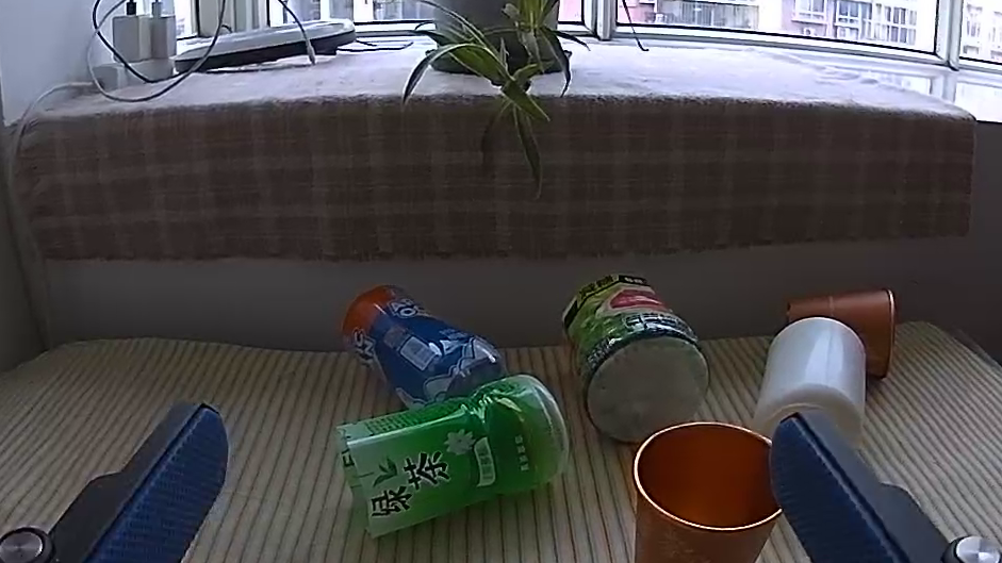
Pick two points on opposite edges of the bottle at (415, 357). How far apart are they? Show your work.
Physical size ≈ 5.6 cm
Edges: (395, 394), (438, 320)
Size in the image = √((438 − 395)² + (394 − 320)²) = 86 px
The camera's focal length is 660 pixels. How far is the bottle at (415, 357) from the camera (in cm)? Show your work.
Depth = focal length × physical size / size in the image = 660 × 5.6 / 86 = 43.0 cm
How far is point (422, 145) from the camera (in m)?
0.518
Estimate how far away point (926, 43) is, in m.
1.339
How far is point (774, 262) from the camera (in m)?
0.574
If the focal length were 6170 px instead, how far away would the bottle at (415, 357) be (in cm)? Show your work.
Depth = focal length × physical size / size in the image = 6170 × 5.6 / 86 = 401.8 cm
